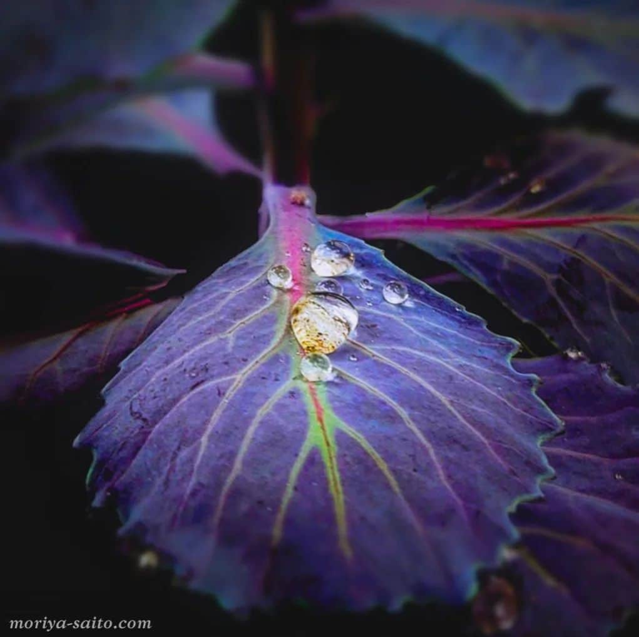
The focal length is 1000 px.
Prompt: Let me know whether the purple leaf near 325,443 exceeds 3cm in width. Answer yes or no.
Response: yes

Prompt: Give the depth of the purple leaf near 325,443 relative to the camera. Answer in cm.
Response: Roughly 10.9cm.

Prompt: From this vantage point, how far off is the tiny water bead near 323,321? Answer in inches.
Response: Approximately 4.6in.

